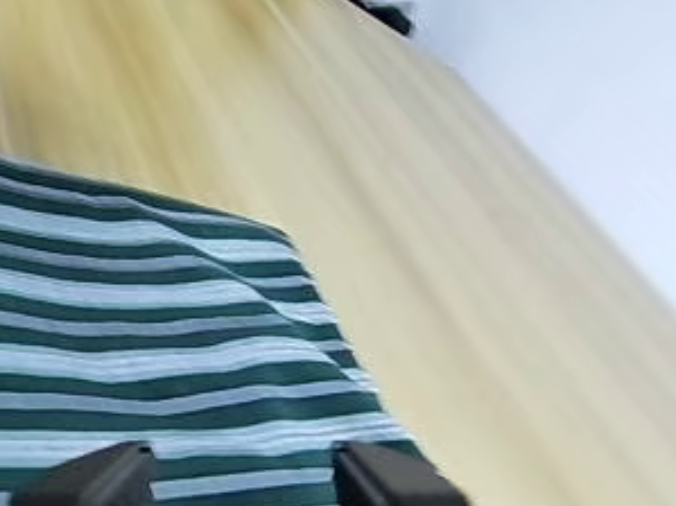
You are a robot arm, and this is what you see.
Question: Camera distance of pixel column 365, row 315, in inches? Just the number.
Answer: 14.7

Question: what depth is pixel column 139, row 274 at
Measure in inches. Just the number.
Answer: 10.7

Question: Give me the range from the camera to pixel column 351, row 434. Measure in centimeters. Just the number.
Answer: 27.4

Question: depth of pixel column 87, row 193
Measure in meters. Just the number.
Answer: 0.292

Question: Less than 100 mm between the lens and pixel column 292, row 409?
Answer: No

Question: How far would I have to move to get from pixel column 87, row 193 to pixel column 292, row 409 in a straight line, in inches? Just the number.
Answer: 5.0

